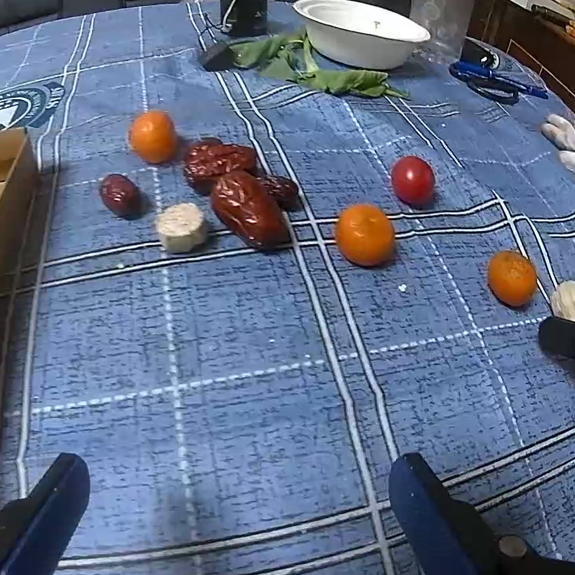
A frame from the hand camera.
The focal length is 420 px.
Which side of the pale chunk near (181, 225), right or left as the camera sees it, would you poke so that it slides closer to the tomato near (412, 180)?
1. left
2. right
1

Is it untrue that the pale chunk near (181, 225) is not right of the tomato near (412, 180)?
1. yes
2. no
2

